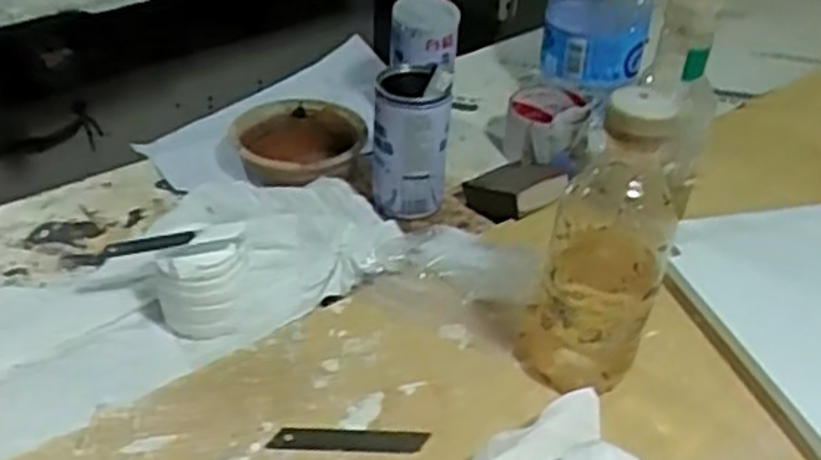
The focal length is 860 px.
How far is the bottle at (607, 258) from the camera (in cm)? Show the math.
Endpoints: (654, 89), (563, 392)
Actual span ≈ 20.1 cm
Span in the image = sqrt((654 - 563)^2 + (392 - 89)^2) = 316 px
Distance = focal length * actual span / span in the image = 860 * 20.1 / 316 = 54.7 cm
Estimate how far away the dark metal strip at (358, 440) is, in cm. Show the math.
Endpoints: (271, 438), (425, 443)
Actual span ≈ 9.8 cm
Span in the image = sqrt((425 - 271)^2 + (443 - 438)^2) = 154 px
Distance = focal length * actual span / span in the image = 860 * 9.8 / 154 = 54.7 cm
